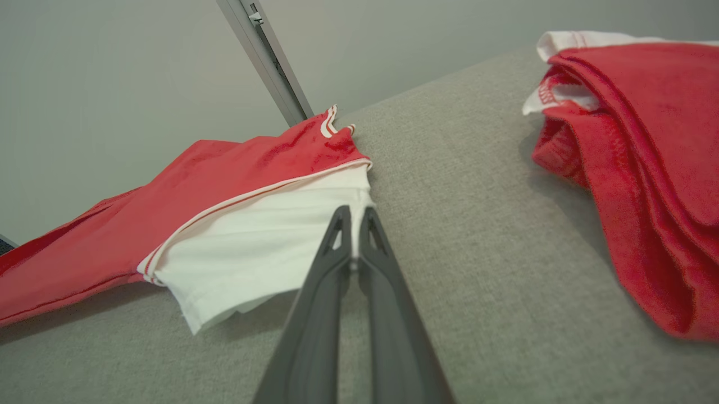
Input: Say how far the metal strip at (269, 62) is from the white cloth at (264, 246).
A. 273 cm
B. 157 cm
C. 91 cm
D. 52 cm
Output: D
Input: how far is the spot at (187, 350) from the spot at (413, 195) in real life
A. 15 cm
B. 10 cm
C. 25 cm
Output: A
Input: How far away from the viewer does the white cloth at (264, 246) sit?
A. 26 cm
B. 15 cm
C. 8 cm
Output: B
Input: Give me the range from the camera to the metal strip at (269, 62).
A. 55 cm
B. 90 cm
Output: A
Input: How far off is the spot at (187, 350) from whoever took this picture?
A. 5 cm
B. 3 cm
C. 8 cm
D. 15 cm
Output: D
Input: Depth to the spot at (126, 46), please.
A. 105 cm
B. 50 cm
C. 24 cm
Output: B
